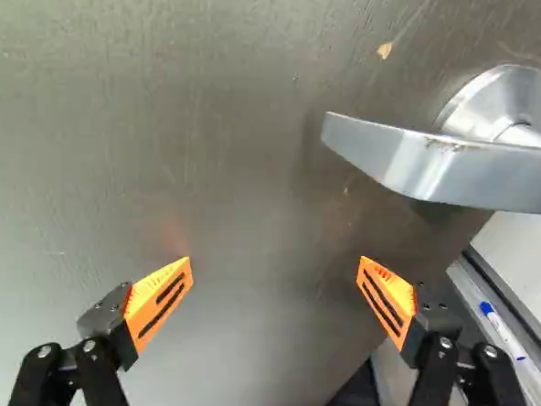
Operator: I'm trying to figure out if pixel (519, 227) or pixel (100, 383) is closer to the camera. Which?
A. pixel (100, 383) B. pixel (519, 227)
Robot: A
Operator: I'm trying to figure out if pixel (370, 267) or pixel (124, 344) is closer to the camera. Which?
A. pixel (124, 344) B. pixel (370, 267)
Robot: A
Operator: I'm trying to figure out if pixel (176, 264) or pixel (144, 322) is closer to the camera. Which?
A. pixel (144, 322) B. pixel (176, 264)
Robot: A
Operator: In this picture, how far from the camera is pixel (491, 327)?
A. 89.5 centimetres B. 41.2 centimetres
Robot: B
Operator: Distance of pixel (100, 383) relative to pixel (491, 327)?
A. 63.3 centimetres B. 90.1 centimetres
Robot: A
